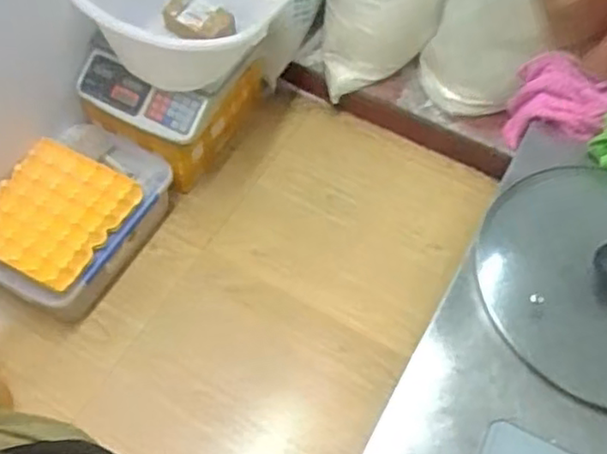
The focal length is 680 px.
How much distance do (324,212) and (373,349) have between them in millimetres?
368

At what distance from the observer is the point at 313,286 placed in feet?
5.258

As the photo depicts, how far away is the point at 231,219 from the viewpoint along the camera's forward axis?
5.443ft

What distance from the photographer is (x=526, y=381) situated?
2.175ft

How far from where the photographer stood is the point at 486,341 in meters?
0.685

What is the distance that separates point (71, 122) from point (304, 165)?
1.884 feet

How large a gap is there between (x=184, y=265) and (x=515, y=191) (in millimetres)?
951

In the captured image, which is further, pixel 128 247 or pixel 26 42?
pixel 128 247

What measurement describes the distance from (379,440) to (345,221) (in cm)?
108.2

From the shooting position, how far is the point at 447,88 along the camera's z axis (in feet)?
5.498

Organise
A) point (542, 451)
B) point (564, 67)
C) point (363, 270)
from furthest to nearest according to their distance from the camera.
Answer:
point (363, 270), point (564, 67), point (542, 451)

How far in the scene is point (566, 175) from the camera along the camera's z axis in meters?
0.791

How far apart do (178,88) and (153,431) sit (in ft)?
2.360

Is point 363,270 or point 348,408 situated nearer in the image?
point 348,408

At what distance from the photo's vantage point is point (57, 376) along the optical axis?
145.1 cm

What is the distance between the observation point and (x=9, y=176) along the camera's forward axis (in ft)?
4.875

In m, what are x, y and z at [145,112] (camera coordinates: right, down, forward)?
(-0.348, -0.252, 1.475)

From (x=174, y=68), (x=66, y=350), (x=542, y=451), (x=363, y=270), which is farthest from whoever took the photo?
(x=363, y=270)

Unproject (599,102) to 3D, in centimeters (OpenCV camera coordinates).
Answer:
(35.6, -15.1, 83.6)

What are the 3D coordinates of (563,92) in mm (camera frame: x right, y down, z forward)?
(316, -165, 842)

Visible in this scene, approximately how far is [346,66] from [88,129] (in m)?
0.650

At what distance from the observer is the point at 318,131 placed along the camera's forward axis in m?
1.771

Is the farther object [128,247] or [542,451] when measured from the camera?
[128,247]
